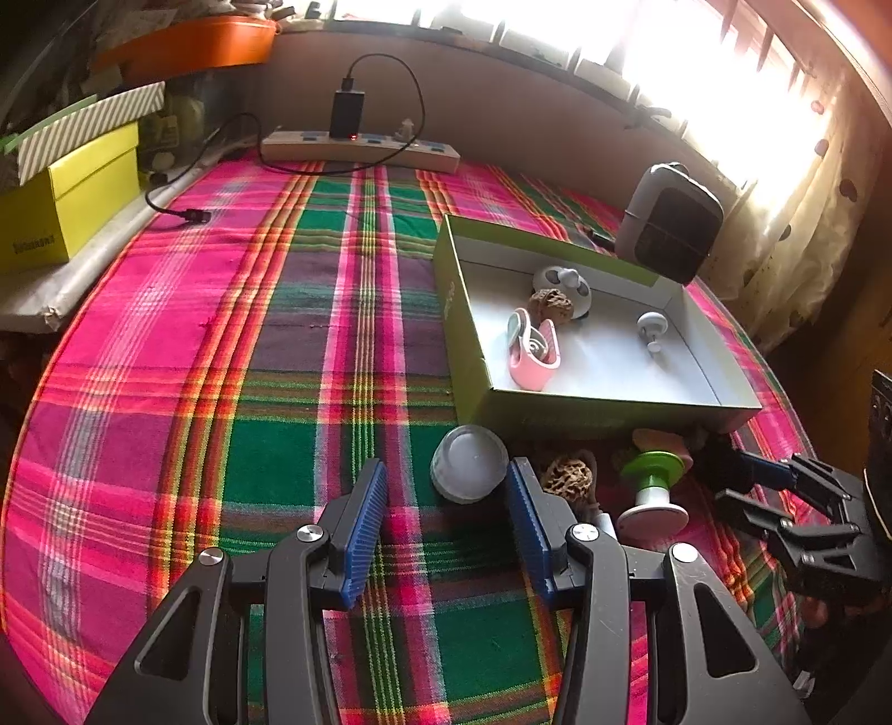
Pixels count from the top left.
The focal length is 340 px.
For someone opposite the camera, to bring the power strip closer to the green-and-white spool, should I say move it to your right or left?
Left
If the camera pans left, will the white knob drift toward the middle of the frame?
No
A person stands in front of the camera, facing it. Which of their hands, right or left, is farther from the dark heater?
Right
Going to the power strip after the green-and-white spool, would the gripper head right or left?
Left
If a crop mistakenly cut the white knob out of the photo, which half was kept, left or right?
Left
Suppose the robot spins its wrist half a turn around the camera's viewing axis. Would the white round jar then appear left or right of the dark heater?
Right
